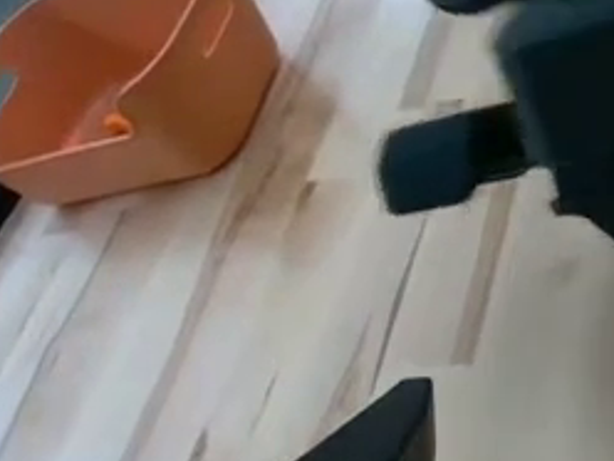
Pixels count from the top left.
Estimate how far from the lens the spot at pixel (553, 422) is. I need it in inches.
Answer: That's 10.7 inches.
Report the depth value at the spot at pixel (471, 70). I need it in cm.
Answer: Approximately 42.4 centimeters.
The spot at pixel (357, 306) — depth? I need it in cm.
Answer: 36.6 centimeters from the camera.
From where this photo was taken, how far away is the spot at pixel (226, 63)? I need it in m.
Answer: Maybe 0.485 meters.
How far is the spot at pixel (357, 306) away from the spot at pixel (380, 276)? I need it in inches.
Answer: Around 0.7 inches.
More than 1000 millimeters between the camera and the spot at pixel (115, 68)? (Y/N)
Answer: N
